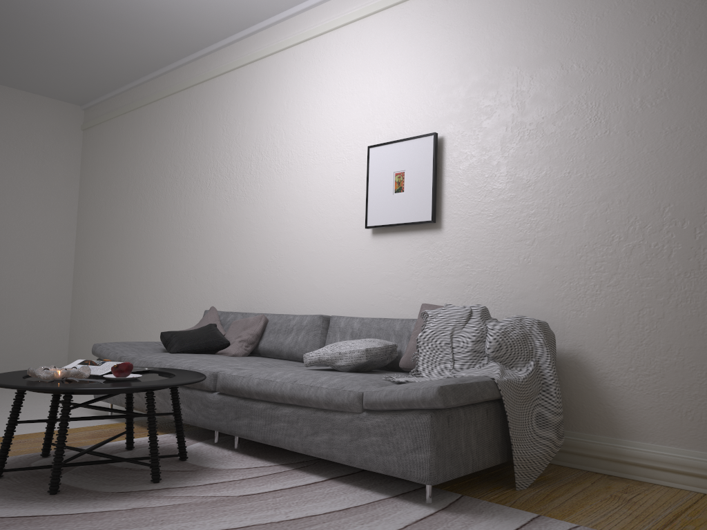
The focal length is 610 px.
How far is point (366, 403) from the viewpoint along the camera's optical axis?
8.54 ft

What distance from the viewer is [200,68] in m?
5.86

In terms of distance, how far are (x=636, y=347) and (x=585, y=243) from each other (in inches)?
23.3

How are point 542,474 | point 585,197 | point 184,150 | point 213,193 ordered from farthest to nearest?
point 184,150 > point 213,193 > point 585,197 > point 542,474

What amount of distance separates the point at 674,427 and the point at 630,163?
51.5 inches

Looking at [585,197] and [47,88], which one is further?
[47,88]

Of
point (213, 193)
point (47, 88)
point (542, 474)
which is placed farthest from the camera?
point (47, 88)

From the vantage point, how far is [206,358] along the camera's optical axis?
3.84 m

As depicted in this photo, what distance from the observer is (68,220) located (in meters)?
7.38

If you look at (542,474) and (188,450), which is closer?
(542,474)

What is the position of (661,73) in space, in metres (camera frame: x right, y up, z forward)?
(1.41, 0.96, 3.04)

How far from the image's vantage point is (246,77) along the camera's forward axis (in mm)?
5361

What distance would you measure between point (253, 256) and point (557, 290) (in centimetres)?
270

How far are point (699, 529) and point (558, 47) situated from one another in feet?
8.14

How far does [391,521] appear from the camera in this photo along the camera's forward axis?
2243 mm

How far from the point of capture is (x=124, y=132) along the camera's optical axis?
6804 mm

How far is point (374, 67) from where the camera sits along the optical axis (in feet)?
14.2

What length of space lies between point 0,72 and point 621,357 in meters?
6.74

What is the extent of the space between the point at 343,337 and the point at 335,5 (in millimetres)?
2570

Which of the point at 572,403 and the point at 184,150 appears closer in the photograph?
the point at 572,403

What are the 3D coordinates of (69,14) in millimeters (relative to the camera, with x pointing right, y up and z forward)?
(-2603, 2116, 5157)

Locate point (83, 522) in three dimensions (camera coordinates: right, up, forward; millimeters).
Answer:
(-1033, -899, 2145)

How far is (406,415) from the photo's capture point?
2.48 meters
